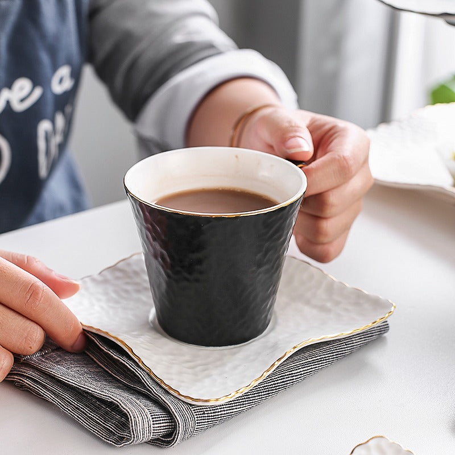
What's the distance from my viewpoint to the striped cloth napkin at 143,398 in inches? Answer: 16.3 inches.
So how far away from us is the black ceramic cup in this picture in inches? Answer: 16.7 inches.
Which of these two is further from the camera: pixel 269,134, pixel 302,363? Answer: Pixel 269,134.
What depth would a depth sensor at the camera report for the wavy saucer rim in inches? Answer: 16.4 inches.
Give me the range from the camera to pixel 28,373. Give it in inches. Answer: 17.1 inches.
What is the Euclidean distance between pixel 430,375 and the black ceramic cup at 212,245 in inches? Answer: 4.8 inches.
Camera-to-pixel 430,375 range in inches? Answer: 17.7 inches.
